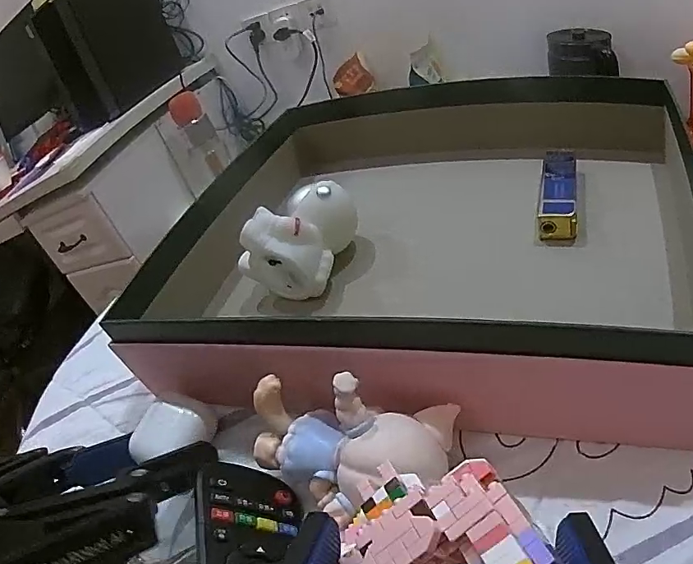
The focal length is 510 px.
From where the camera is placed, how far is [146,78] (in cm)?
110.5

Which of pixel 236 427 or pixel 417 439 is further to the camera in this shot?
pixel 236 427

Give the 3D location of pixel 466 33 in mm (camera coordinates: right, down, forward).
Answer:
(233, -567, 1016)

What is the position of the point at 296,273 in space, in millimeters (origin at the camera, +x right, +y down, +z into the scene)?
(-26, -5, 261)

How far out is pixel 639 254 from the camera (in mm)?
226

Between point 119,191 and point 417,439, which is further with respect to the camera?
point 119,191

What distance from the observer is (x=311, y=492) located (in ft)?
0.596

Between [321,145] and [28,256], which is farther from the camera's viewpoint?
[28,256]

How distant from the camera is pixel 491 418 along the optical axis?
0.176 metres

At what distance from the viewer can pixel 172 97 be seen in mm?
1144

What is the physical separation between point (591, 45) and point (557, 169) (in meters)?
0.732

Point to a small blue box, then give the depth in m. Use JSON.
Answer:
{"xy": [558, 195], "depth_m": 0.256}

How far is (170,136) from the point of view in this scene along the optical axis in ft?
3.706

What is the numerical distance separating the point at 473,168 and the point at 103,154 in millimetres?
923

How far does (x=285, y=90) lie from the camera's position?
1.263 metres

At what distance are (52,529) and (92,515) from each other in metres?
0.016

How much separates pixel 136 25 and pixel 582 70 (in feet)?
3.274

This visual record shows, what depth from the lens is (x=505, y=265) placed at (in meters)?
0.250
